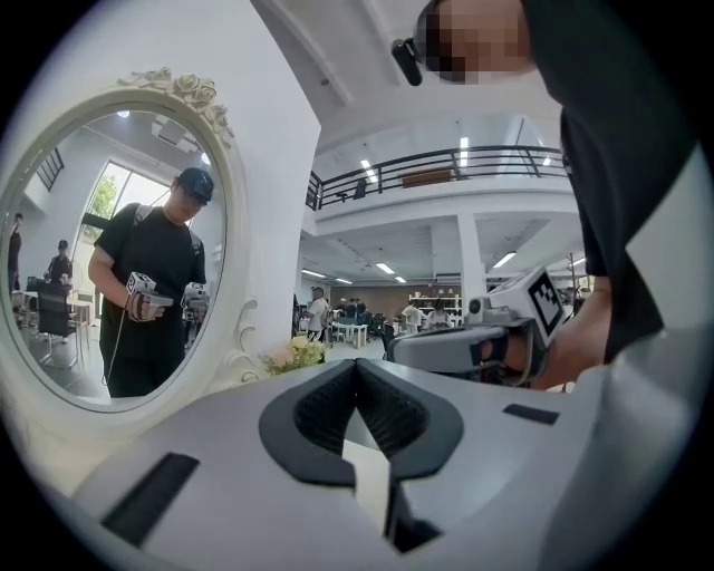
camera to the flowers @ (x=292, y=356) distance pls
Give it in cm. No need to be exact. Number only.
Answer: 41
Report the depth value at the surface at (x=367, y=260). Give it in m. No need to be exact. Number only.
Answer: 4.19
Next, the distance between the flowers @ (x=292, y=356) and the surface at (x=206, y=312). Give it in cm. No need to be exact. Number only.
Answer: 23
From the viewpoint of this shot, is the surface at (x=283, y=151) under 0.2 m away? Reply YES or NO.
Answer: NO
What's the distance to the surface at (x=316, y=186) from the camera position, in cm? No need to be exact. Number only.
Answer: 300
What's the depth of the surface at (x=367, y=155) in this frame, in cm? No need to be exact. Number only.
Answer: 344
